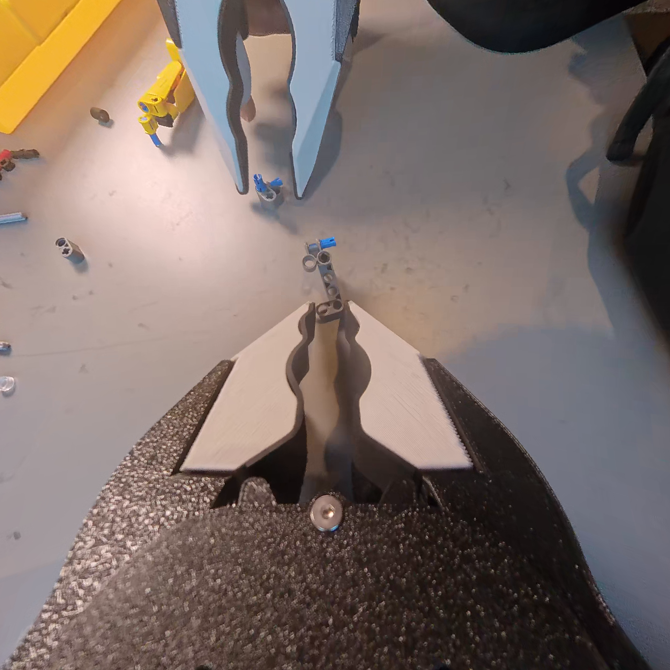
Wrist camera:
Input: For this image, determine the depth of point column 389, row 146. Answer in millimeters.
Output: The depth is 187 millimetres.
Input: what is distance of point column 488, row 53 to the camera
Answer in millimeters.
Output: Maybe 204 millimetres.
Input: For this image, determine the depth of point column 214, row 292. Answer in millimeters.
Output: Depth: 165 millimetres.
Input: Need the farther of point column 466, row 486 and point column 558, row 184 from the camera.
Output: Point column 558, row 184, by depth.
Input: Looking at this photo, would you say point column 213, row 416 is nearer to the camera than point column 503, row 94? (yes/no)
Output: yes
